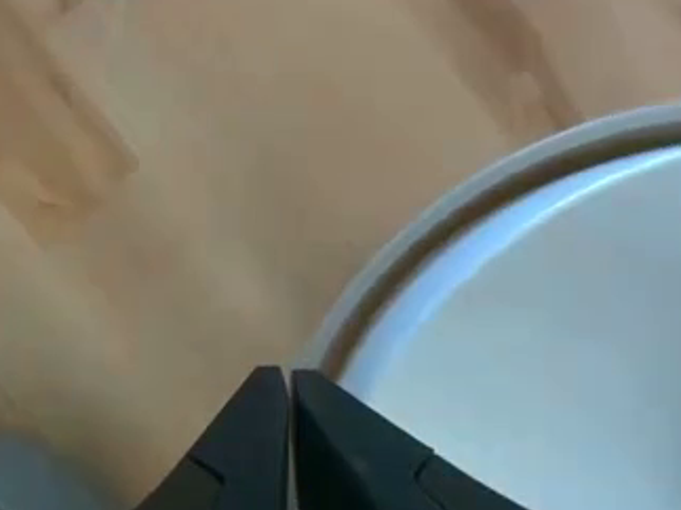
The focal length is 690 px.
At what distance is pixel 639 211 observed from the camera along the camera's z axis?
0.12 metres

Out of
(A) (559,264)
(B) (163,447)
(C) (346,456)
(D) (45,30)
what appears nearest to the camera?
(C) (346,456)

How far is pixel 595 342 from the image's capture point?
5.11 inches

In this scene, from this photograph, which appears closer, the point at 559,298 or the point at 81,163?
the point at 559,298

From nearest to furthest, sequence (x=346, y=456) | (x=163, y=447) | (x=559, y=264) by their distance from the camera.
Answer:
(x=346, y=456), (x=559, y=264), (x=163, y=447)

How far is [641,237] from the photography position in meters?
0.12

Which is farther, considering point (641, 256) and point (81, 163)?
point (81, 163)

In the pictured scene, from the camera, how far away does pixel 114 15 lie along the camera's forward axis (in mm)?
196

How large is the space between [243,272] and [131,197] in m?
0.04

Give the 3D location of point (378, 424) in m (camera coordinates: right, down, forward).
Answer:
(0.004, 0.021, 0.085)

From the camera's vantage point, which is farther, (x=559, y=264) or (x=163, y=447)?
(x=163, y=447)

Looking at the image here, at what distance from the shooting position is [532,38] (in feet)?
0.66

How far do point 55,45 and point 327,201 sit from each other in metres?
0.09

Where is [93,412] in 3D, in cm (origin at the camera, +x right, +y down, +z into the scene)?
(-8.2, 5.2, 21.7)

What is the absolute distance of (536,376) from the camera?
0.13 meters

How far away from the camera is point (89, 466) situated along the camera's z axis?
0.22 metres

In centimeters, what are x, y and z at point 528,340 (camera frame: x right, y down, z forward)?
(3.2, 1.5, 12.5)

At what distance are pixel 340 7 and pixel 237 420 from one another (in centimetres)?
14.8

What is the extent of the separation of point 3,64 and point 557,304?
0.17m

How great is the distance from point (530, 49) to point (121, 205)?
0.13m

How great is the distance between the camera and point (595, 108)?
20.6cm

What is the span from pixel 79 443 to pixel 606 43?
202 millimetres

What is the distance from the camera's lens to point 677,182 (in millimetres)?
124
